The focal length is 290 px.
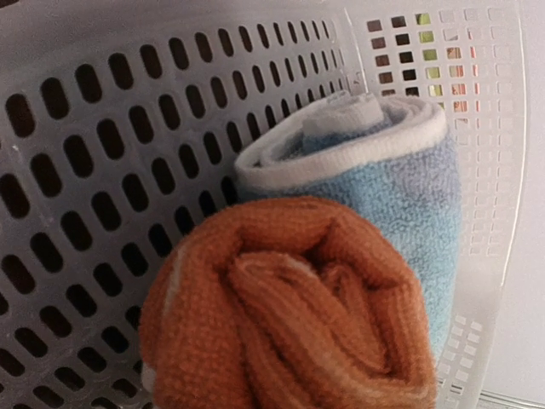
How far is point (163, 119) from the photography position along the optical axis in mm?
74

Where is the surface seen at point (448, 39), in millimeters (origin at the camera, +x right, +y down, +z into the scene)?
(100, -103, 129)

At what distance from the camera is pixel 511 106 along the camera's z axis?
0.132 metres

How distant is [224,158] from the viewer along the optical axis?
0.302ft

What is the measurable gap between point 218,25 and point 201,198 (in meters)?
0.059

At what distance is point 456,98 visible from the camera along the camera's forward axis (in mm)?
148

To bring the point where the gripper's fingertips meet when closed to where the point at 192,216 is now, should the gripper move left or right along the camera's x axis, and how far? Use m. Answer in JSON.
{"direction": "left", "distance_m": 0.028}

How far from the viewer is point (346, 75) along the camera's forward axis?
14.6cm

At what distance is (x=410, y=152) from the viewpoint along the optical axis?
72 millimetres

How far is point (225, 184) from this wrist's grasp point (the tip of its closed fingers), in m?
0.065

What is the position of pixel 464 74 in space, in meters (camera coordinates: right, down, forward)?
(0.113, -0.085, 0.137)

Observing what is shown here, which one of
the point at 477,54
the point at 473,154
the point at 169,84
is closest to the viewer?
the point at 169,84

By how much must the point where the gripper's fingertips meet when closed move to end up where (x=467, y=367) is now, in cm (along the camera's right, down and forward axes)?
(12.6, 5.2, 5.4)

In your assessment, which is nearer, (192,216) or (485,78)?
(192,216)

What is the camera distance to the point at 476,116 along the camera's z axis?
0.147 meters

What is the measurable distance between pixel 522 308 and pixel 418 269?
2.226 feet

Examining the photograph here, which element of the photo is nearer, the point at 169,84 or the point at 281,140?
the point at 169,84

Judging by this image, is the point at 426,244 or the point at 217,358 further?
the point at 426,244

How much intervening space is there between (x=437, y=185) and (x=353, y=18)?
0.125 metres

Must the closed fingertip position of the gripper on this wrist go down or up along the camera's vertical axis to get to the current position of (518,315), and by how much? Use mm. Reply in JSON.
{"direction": "down", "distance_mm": 192}

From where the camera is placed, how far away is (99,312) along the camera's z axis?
0.212 ft

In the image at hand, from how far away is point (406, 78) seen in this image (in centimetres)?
15.6

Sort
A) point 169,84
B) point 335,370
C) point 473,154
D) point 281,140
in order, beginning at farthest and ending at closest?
point 473,154, point 281,140, point 169,84, point 335,370

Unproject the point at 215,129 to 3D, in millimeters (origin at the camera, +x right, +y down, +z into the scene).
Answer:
(-20, -27, 88)

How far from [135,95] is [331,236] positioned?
0.063 meters

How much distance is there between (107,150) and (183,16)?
1.85 inches
